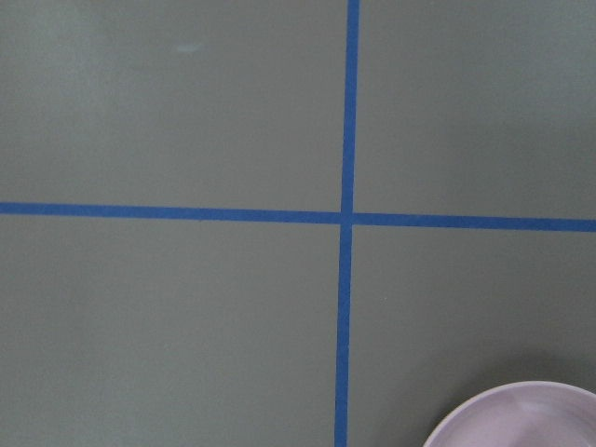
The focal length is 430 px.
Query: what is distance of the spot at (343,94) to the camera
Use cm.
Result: It's 37 cm away.
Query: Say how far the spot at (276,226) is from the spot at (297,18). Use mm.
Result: They're about 180 mm apart.
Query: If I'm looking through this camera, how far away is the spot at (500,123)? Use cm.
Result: 36 cm, roughly.
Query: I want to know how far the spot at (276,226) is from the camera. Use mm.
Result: I'd estimate 362 mm.
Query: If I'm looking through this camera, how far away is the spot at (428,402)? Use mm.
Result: About 348 mm from the camera.
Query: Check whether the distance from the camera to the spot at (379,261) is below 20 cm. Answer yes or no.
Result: no
